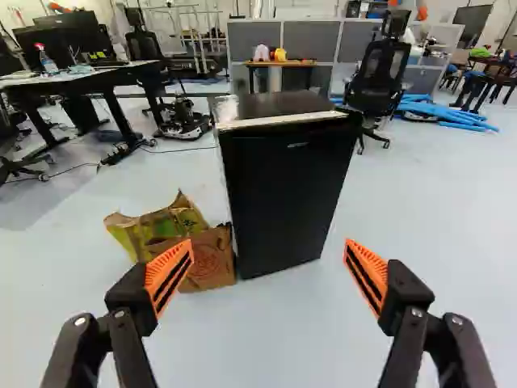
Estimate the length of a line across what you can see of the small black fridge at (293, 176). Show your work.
Real size ≈ 43.7 cm
Opposite edges: (227, 188), (347, 168)
Size in the image = √((347 - 227)² + (188 - 168)²) = 122 px
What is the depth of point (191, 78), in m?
4.904
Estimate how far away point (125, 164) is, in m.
1.931
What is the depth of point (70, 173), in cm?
183.6
